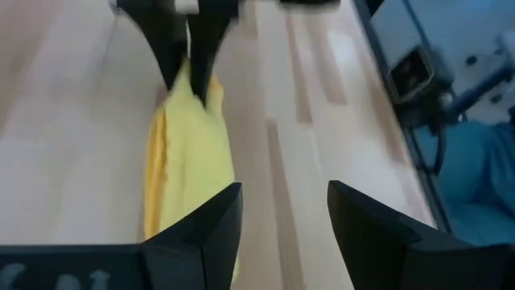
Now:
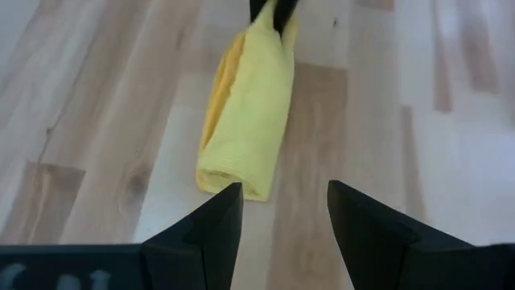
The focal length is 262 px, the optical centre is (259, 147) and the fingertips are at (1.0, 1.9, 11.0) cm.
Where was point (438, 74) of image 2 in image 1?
[298, 91]
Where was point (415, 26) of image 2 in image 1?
[276, 50]
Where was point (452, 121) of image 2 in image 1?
[312, 130]
